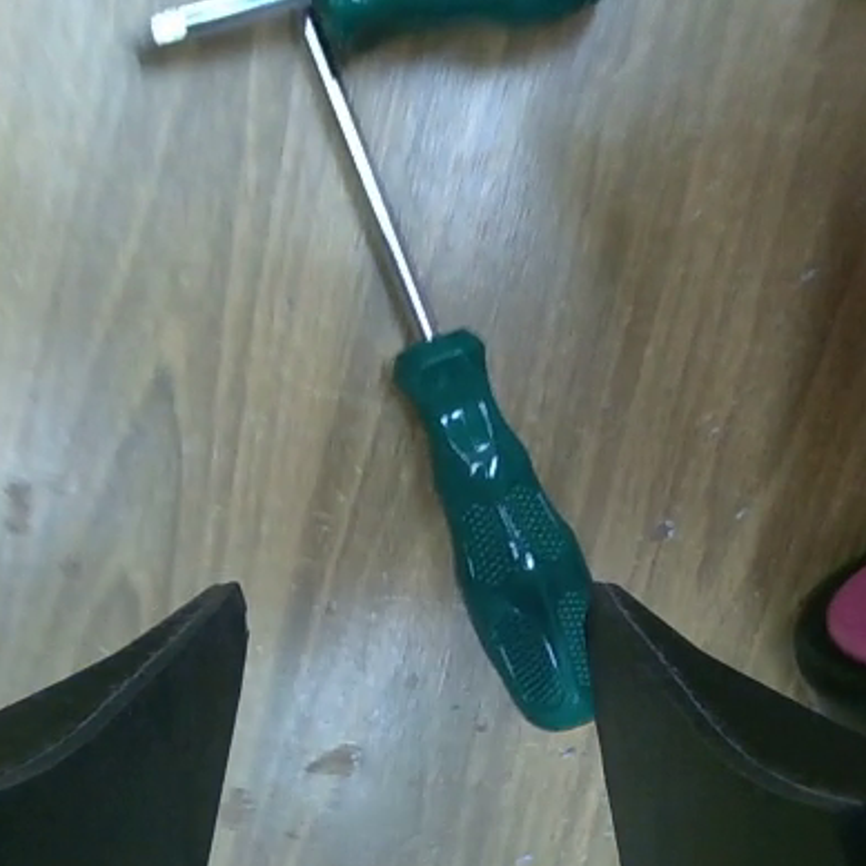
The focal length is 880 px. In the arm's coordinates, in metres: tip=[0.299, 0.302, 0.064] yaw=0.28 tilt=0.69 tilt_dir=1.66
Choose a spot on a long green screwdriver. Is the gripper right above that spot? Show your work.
Long green screwdriver: pixel (524, 579)
Where the gripper would land: (389, 538)
Error right in the image ≈ 0.026 m
Error up in the image ≈ -0.004 m
Image right, in the arm's axes = (cos(yaw), sin(yaw)) = (cos(0.28), sin(0.28)) = (0.961, 0.276)
Image up, in the arm's axes = (-sin(yaw), cos(yaw)) = (-0.276, 0.961)
Move = error right * image right + error up * image up = 0.026 * (0.961, 0.276) + (-0.004) * (-0.276, 0.961) = (0.026, 0.003) m
Target = tip + move = (0.299, 0.302) + (0.026, 0.003) = (0.325, 0.305) m
Distance to move = sqrt(0.026^2 + 0.003^2) = 0.026 m
Lined up (within 0.02 m)? 0.026 >= 0.02, so no
